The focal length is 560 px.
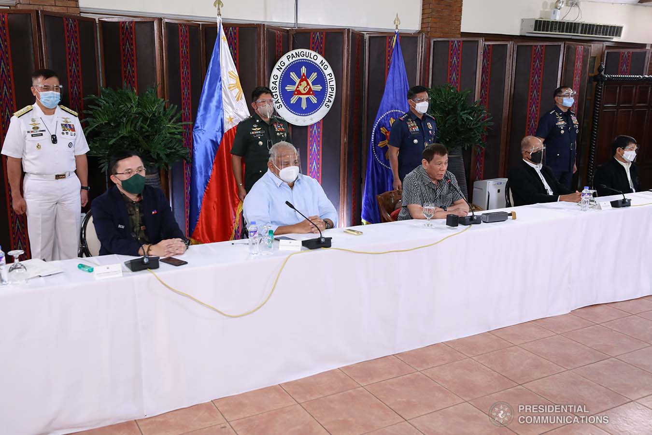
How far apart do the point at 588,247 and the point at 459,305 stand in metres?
1.07

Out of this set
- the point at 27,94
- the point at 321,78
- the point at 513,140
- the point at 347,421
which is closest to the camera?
the point at 347,421

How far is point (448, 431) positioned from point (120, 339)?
1.41m

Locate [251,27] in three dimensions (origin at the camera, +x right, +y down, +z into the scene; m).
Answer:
(-0.66, -1.68, 4.93)

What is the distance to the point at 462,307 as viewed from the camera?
317 cm

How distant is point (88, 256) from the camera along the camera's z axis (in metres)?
2.80

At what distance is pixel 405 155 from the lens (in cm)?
511

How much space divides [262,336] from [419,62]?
4.17m

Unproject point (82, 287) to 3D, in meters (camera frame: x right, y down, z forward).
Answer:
(-0.93, 0.27, 2.14)

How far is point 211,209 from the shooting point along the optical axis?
4930 mm

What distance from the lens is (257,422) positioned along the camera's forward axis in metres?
2.37

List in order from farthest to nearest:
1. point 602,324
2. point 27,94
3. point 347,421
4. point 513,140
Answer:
point 513,140 > point 27,94 > point 602,324 > point 347,421

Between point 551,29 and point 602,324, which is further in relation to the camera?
point 551,29

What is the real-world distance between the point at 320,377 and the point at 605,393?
1.37m

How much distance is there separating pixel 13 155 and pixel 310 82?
2612mm

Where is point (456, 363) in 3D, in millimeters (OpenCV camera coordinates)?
(687, 769, 2932)

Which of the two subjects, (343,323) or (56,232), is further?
(56,232)

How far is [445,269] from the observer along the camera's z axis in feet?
9.94

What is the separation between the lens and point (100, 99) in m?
4.23

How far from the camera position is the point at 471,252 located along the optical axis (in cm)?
308

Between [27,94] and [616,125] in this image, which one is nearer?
[27,94]

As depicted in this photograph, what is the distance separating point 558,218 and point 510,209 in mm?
345

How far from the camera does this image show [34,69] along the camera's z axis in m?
4.13
